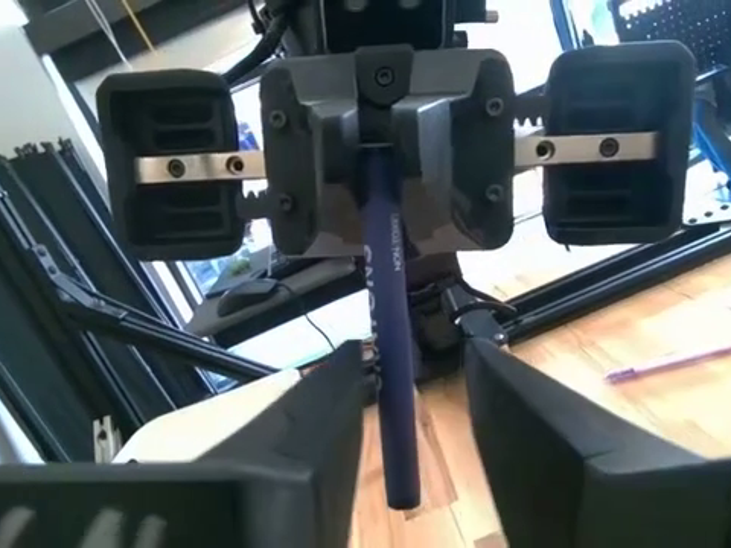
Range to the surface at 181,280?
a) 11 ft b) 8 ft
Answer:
a
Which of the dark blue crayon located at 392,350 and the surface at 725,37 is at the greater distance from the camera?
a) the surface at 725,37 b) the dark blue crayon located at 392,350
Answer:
a
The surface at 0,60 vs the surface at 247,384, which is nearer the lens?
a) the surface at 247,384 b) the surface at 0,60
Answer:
a
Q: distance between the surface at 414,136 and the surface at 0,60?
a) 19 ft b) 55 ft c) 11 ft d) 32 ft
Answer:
c
